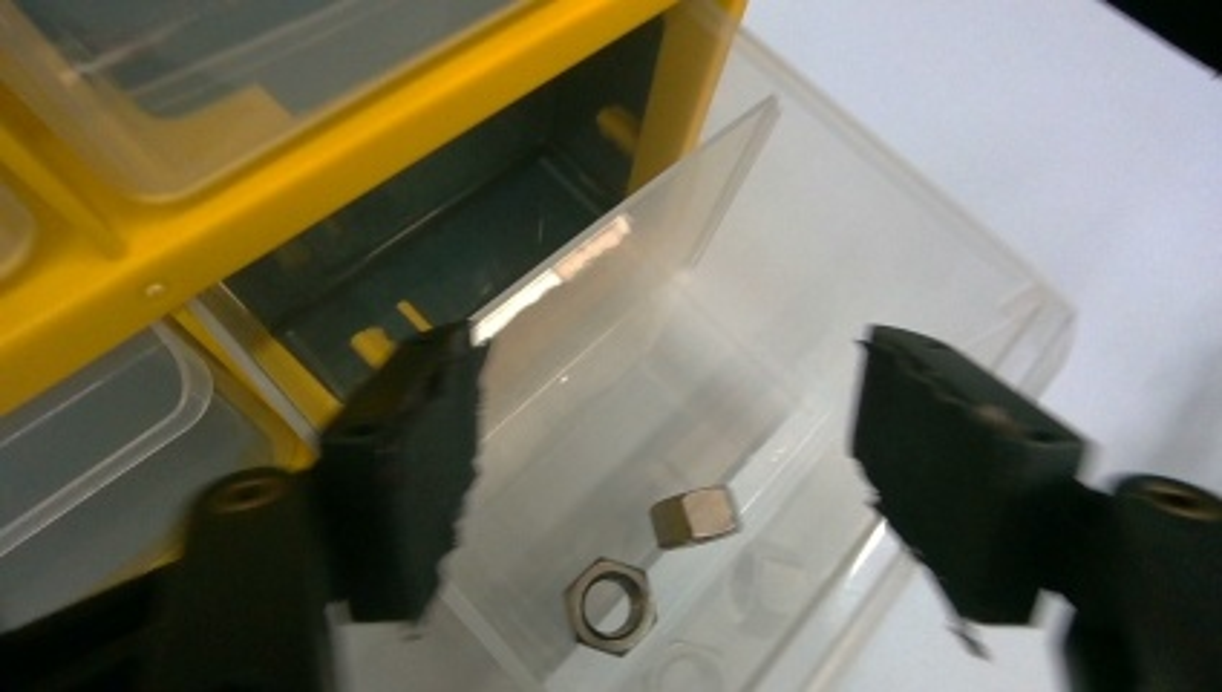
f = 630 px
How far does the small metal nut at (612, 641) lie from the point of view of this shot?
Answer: Somewhere near 5.6 in.
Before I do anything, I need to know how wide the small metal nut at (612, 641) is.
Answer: Somewhere near 0.9 in.
